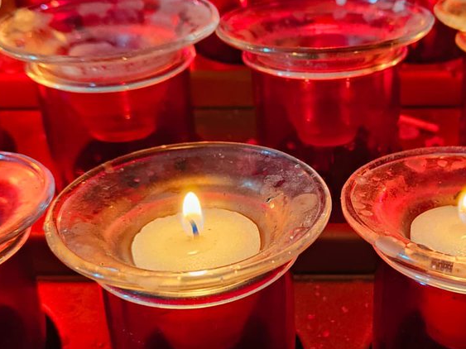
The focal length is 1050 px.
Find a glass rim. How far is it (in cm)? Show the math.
Pixel: (187, 278)
Edges: (50, 248), (328, 217)
Apparent size = √((328 - 50)² + (248 - 217)²) = 280 px
Real size ≈ 7.1 cm
Distance from the camera = focal length · real size / apparent size = 1050 · 7.1 / 280 = 26.6 cm
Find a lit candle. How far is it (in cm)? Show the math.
Pixel: (195, 239)
Edges: (131, 247), (258, 231)
Apparent size = √((258 - 131)² + (247 - 231)²) = 128 px
Real size ≈ 3.6 cm
Distance from the camera = focal length · real size / apparent size = 1050 · 3.6 / 128 = 29.5 cm
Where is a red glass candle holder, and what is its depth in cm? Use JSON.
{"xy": [194, 313], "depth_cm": 28.3}
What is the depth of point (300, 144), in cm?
36.1
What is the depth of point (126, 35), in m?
0.377
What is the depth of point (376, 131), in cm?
36.1
